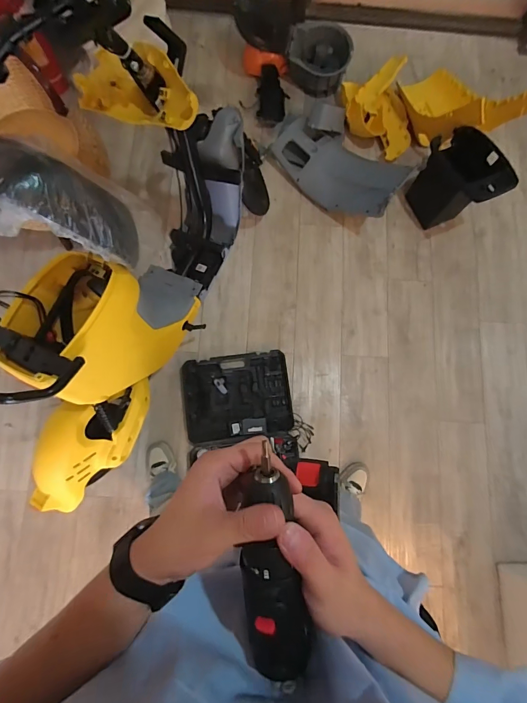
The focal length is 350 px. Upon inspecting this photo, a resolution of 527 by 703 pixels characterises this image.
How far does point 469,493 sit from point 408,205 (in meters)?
1.227

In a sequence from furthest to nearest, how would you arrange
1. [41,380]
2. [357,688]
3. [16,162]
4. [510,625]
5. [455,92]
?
[455,92] → [510,625] → [41,380] → [16,162] → [357,688]

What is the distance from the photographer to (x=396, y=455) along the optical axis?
4.709 ft

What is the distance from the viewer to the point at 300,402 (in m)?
1.449

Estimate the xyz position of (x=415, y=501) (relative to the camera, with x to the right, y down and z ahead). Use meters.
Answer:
(0.608, 0.600, 1.418)

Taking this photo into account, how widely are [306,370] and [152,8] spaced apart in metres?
1.470

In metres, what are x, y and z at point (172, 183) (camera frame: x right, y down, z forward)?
(-0.402, -0.741, 1.559)

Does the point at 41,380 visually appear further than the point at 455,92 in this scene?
No

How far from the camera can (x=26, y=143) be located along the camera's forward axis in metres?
0.685

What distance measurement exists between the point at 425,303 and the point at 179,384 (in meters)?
1.100

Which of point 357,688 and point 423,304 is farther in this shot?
point 423,304

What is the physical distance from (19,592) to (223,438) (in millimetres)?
808

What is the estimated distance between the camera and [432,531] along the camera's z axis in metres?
1.410

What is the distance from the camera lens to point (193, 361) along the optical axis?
1.421 metres

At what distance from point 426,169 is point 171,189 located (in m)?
1.063

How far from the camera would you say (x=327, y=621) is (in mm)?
261

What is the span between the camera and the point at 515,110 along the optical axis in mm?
1321

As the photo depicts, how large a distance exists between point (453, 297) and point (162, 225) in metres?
1.282

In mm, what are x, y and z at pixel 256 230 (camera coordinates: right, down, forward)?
(-29, -533, 1551)

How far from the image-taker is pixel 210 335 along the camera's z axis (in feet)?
4.794

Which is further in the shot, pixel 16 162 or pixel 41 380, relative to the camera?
pixel 41 380

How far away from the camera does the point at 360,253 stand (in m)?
1.532

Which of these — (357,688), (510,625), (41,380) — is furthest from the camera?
(510,625)
